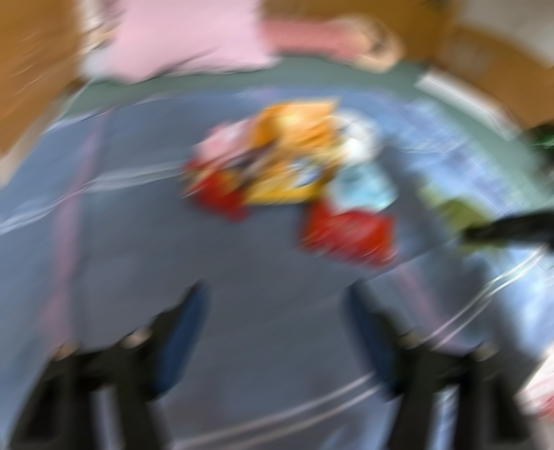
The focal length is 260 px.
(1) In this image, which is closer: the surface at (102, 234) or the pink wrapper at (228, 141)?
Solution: surface at (102, 234)
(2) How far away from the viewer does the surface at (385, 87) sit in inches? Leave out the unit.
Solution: 27.2
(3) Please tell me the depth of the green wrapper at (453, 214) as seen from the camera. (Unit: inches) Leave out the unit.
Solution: 10.0
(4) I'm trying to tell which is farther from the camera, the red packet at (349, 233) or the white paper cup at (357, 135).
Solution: white paper cup
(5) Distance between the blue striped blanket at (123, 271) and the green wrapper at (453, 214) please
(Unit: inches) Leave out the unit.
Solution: 14.2
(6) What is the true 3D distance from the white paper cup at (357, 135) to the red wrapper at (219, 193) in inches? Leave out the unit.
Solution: 8.7
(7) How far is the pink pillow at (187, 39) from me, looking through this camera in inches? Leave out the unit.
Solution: 22.2
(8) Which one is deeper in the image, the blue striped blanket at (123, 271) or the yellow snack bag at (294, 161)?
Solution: yellow snack bag
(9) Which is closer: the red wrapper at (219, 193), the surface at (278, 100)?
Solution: red wrapper at (219, 193)
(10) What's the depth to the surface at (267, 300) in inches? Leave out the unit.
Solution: 8.9
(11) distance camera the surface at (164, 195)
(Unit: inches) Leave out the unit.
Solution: 11.6
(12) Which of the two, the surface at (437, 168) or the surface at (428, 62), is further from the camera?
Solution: surface at (428, 62)
